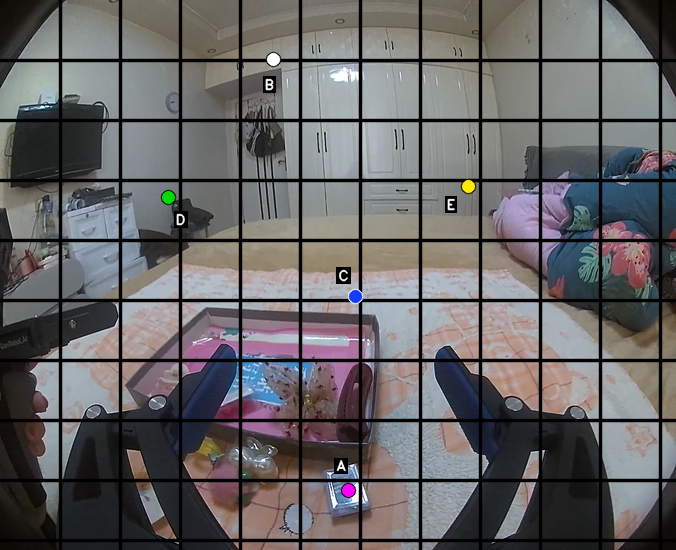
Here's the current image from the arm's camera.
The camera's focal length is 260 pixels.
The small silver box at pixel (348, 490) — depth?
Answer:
about 15 cm
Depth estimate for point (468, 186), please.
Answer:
about 237 cm
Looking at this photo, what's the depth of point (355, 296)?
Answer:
about 51 cm
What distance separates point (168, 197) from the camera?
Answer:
about 203 cm
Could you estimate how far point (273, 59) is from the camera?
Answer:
about 206 cm
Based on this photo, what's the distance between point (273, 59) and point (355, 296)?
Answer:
about 301 cm
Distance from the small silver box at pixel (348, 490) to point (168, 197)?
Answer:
about 264 cm
